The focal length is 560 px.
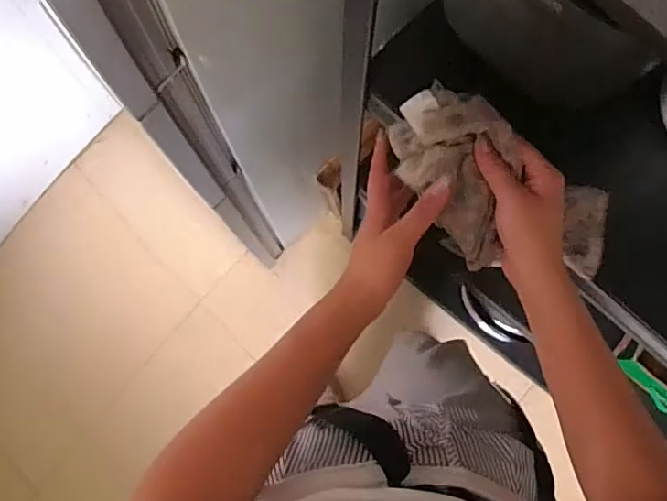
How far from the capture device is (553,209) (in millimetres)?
403

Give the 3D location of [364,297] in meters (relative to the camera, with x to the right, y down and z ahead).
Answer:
(0.023, 0.036, 0.430)

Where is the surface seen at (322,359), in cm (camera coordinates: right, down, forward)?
(-1.0, 8.2, 42.2)

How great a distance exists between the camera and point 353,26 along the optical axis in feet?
1.602

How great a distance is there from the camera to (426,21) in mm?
602

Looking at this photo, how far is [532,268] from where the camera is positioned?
1.331 feet

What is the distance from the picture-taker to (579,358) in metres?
0.391

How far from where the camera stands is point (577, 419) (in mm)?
394

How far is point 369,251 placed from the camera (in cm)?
44.1

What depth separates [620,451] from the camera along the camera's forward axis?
36.1 centimetres

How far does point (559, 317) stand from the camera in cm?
39.9
